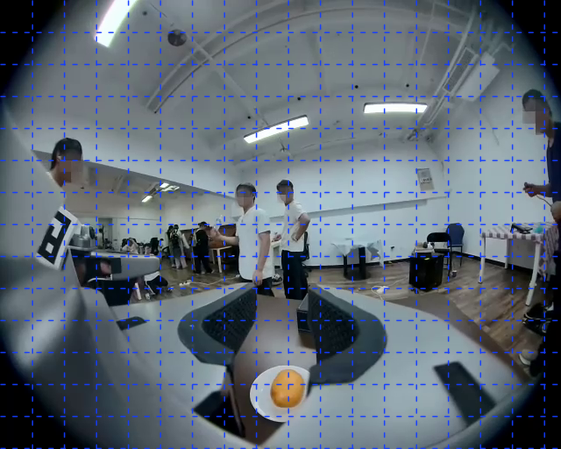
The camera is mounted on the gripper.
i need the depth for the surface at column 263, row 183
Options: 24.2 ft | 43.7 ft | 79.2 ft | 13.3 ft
13.3 ft
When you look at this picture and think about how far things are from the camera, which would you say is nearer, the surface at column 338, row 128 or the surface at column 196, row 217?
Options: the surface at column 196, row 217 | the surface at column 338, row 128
the surface at column 338, row 128
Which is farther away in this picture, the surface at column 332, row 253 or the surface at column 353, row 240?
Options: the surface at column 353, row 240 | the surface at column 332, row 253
the surface at column 332, row 253
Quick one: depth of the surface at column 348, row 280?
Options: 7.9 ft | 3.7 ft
7.9 ft
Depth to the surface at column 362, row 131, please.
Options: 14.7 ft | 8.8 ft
8.8 ft
